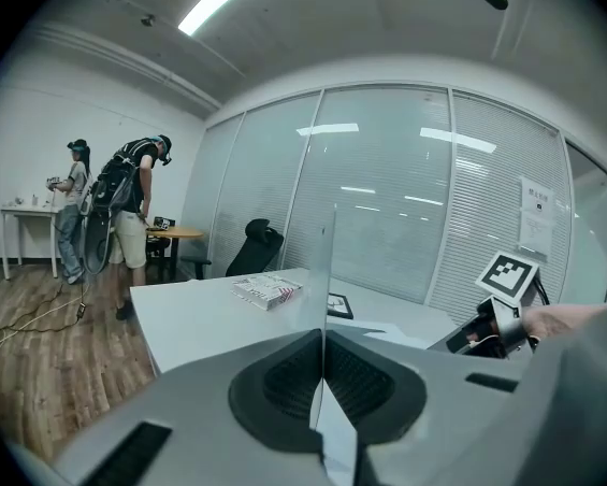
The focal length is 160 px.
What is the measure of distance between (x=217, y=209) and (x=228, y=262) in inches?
25.77

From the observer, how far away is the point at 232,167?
1715 millimetres

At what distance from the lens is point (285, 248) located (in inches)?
50.73

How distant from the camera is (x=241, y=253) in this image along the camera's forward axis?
4.262 ft

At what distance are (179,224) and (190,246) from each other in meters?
0.576

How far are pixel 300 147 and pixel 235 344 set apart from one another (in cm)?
142.2

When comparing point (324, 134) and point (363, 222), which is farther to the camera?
point (324, 134)

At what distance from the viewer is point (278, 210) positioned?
4.396 feet

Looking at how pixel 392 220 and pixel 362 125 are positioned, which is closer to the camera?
pixel 392 220

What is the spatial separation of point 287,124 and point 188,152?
6.238ft

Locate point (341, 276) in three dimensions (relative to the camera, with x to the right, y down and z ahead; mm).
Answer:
(251, 227, 1053)

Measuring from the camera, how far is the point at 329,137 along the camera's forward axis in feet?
3.808

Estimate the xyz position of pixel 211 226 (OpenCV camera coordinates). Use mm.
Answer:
(-1110, -206, 1837)

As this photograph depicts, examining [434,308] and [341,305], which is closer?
[341,305]

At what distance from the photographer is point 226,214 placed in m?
1.697

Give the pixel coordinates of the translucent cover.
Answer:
(326, 270)

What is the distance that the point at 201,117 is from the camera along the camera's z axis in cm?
218.9

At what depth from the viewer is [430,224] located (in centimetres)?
79.9
